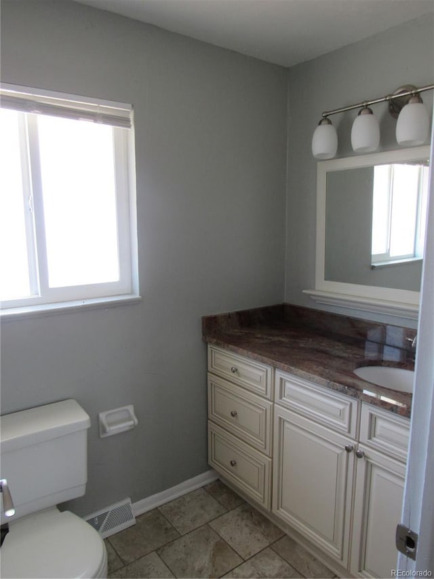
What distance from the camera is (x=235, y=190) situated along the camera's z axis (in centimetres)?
221

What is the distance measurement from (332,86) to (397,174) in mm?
618

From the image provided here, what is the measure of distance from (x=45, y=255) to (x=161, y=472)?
1.27 metres

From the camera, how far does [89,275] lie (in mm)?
1906

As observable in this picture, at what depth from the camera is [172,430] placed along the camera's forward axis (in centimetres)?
215

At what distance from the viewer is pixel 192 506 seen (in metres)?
2.12

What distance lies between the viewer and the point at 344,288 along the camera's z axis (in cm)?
214

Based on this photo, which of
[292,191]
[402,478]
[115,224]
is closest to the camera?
[402,478]

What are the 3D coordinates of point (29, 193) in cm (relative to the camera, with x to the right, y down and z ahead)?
(-80, -41, 170)

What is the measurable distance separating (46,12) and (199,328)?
1.54 metres

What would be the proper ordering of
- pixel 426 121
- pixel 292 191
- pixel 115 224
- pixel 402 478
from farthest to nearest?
pixel 292 191 > pixel 115 224 > pixel 426 121 > pixel 402 478

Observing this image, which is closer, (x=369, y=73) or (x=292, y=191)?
(x=369, y=73)

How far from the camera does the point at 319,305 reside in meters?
2.31

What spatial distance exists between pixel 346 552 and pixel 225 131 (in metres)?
2.01

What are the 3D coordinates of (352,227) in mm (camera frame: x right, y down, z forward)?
(708, -323, 2098)

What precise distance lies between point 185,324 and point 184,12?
1.42m

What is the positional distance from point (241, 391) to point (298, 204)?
1.13 metres

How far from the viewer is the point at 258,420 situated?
1.93 m

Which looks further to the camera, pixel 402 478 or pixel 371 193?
pixel 371 193

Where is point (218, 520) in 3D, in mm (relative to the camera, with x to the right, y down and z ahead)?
(9, 1160, 2016)

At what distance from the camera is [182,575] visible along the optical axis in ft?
5.57

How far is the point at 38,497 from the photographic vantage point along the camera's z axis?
5.11ft

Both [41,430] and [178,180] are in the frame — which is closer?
[41,430]
